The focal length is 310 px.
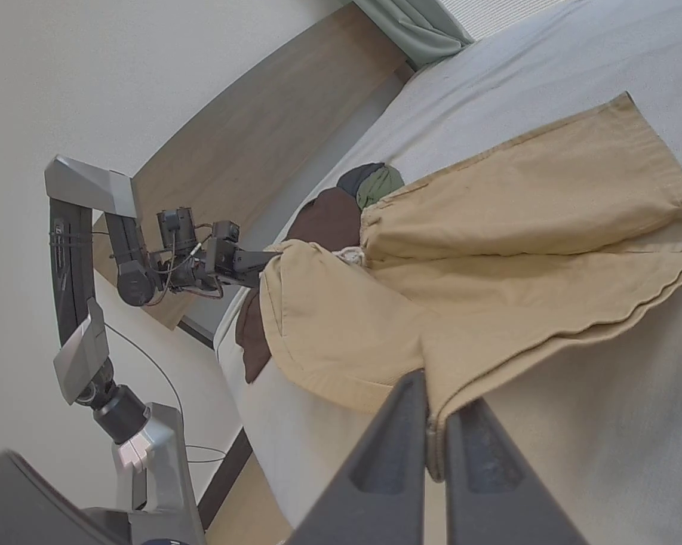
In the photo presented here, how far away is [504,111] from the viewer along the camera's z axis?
1.512 ft

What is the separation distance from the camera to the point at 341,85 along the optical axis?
3.787 ft

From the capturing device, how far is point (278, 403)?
485 mm

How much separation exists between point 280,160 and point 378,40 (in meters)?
0.759

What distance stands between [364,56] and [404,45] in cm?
18.8

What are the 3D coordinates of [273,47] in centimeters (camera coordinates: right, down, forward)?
(-32.1, -86.7, 106.3)

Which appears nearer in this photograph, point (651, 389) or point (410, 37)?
point (651, 389)

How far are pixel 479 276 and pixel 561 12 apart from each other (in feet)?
3.087

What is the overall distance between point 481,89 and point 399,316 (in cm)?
60.8

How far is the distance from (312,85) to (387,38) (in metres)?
0.492

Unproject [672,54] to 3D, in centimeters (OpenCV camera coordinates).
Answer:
(44.0, -28.8, 19.2)

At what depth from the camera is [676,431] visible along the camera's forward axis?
0.106 m

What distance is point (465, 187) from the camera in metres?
0.364

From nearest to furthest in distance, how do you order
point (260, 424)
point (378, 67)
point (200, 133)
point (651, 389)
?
point (651, 389), point (260, 424), point (200, 133), point (378, 67)

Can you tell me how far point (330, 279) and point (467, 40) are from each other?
1.270 m

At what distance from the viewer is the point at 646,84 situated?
21.9 centimetres

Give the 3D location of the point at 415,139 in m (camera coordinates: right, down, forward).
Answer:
(0.172, -0.321, 0.690)

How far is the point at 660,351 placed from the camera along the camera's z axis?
5.26 inches

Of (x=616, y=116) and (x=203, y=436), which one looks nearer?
(x=616, y=116)

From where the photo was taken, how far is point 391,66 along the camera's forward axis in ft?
4.030

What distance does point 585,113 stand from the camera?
10.98 inches

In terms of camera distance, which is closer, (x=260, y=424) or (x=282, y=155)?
(x=260, y=424)

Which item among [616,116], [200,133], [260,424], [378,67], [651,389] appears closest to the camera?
[651,389]
